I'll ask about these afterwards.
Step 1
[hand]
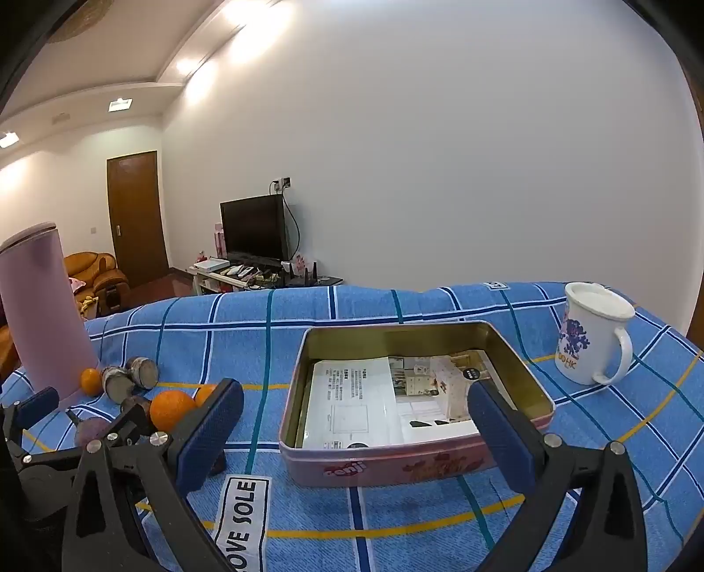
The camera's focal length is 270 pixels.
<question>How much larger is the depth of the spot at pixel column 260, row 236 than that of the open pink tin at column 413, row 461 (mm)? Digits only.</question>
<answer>1623</answer>
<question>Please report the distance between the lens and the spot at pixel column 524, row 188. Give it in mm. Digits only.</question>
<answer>919</answer>
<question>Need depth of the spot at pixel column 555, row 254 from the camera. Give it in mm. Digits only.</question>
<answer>926</answer>
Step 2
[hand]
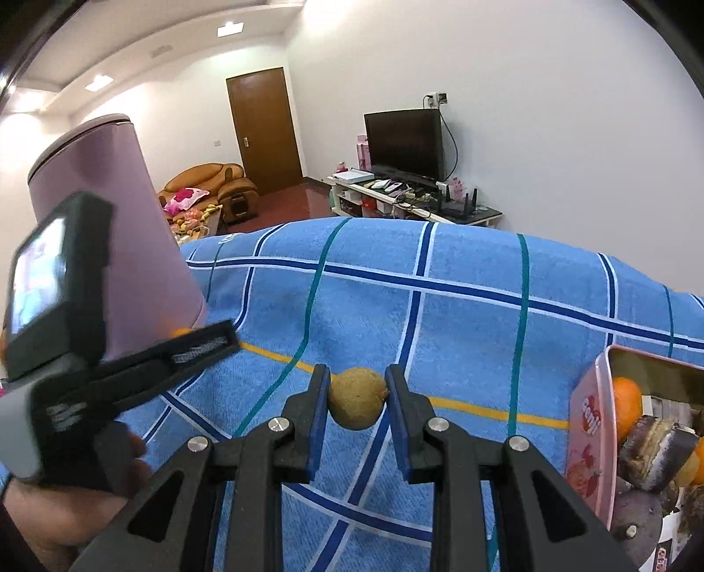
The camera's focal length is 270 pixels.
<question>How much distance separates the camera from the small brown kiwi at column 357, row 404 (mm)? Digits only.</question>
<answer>101</answer>
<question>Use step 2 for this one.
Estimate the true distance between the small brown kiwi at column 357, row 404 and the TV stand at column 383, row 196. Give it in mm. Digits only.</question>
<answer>1630</answer>
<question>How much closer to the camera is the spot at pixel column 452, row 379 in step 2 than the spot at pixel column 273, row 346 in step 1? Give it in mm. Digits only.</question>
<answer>140</answer>
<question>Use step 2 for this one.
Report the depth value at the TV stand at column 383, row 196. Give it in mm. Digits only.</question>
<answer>1567</answer>
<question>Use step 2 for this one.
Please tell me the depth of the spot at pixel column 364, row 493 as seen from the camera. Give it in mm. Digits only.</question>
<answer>116</answer>
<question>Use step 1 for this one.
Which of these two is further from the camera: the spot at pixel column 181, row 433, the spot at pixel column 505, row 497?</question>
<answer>spot at pixel column 505, row 497</answer>
